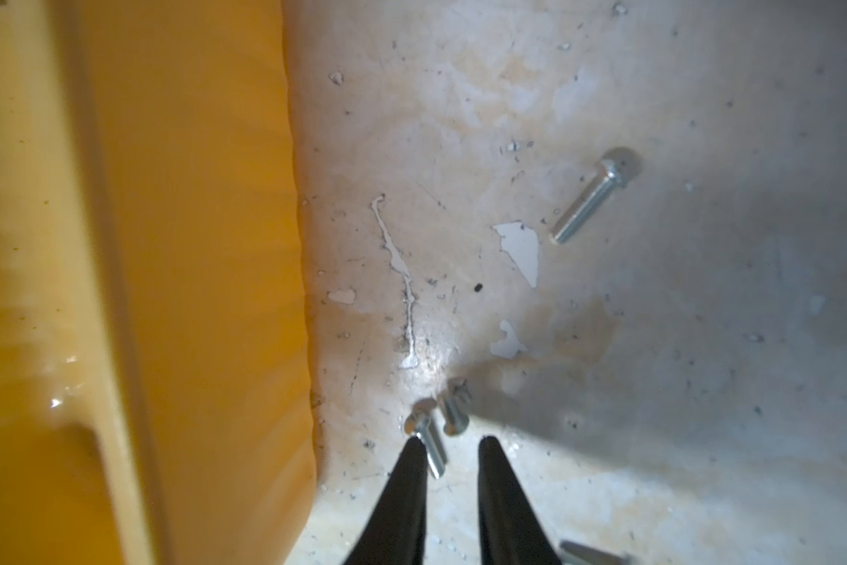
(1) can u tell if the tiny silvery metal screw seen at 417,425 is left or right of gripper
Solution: Left
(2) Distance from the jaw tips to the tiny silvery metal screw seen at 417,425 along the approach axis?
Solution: 1.7 cm
